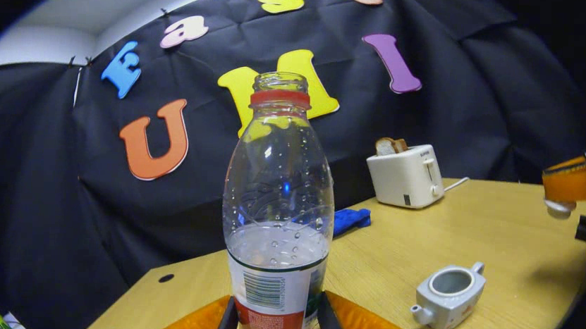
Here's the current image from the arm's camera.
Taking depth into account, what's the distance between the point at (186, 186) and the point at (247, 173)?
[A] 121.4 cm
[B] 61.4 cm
[B] 61.4 cm
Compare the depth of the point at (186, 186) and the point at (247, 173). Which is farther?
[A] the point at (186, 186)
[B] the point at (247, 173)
[A] the point at (186, 186)
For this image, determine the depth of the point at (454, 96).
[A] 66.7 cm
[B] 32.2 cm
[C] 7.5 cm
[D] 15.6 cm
[A] 66.7 cm
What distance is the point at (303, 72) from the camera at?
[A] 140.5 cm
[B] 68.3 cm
[B] 68.3 cm
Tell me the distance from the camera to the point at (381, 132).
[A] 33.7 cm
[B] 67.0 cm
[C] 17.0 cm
[B] 67.0 cm
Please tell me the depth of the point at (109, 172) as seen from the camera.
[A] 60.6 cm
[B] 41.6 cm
[A] 60.6 cm
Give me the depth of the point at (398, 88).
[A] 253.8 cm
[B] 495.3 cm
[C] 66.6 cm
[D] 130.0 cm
[C] 66.6 cm
